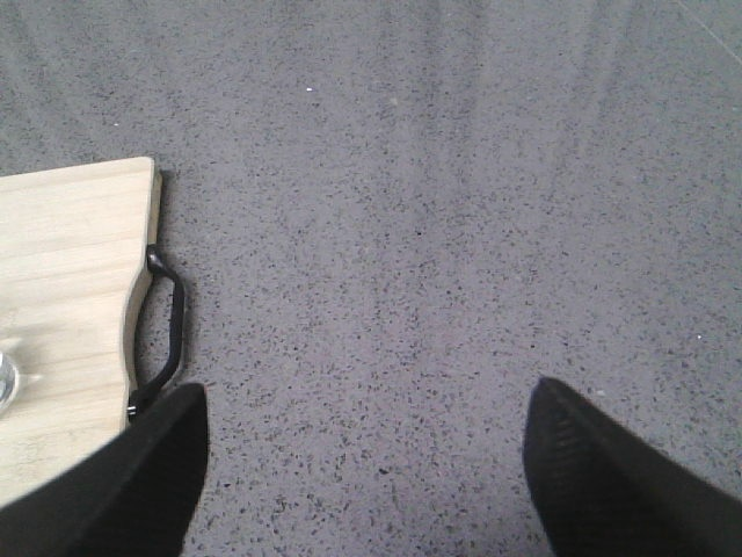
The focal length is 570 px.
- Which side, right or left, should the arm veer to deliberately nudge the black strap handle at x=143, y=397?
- left
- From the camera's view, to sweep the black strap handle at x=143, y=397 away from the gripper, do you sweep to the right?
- no
